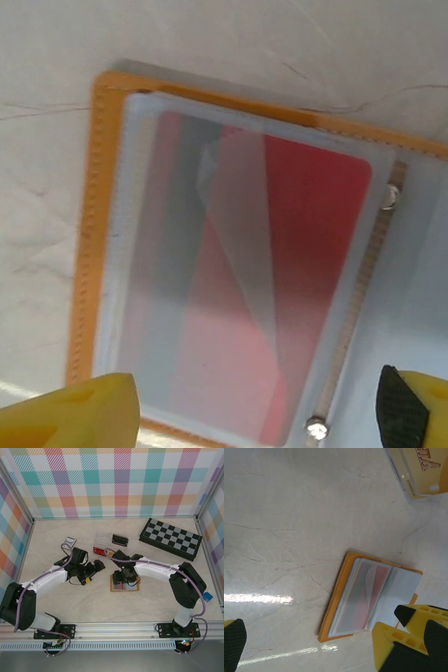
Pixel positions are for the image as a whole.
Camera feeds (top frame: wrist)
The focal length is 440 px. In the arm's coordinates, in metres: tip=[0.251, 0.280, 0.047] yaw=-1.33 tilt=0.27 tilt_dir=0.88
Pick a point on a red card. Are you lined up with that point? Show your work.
Red card: pixel (269, 294)
Going straight down, the gripper lands at: (274, 337)
Offset right in the picture ≈ -0.001 m
Offset up in the picture ≈ 0.013 m
Picture right, in the arm's axes = (cos(yaw), sin(yaw)) = (cos(-1.33), sin(-1.33)) = (0.238, -0.971)
Picture up, in the arm's axes = (-sin(yaw), cos(yaw)) = (0.971, 0.238)
Move = offset right × picture right + offset up × picture up = -0.001 × (0.238, -0.971) + 0.013 × (0.971, 0.238) = (0.012, 0.004) m
Goal = tip + move = (0.251, 0.280) + (0.012, 0.004) = (0.263, 0.284) m
Distance to move = √(0.012² + 0.004²) = 0.013 m
Lined up (within 0.02 m)? 0.013 < 0.02, so yes
